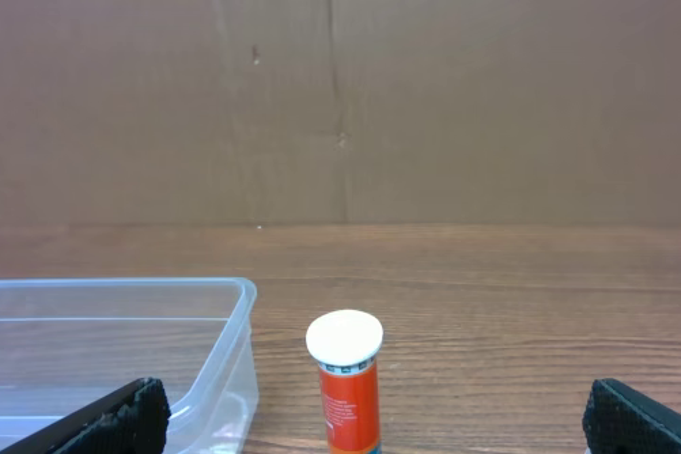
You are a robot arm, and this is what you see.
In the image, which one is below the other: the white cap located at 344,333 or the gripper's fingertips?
In the image, the gripper's fingertips are below the white cap located at 344,333.
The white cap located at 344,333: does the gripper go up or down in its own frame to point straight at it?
Go down.
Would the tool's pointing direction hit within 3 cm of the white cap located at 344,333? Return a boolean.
False
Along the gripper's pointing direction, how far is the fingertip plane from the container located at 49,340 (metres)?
0.224 m forward.
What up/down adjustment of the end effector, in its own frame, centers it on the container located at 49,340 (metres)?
You'd move 0.154 m down.
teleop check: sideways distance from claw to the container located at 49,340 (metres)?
Looks like 0.268 m left.
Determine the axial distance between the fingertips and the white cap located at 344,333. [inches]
Approximately 3.6 in.
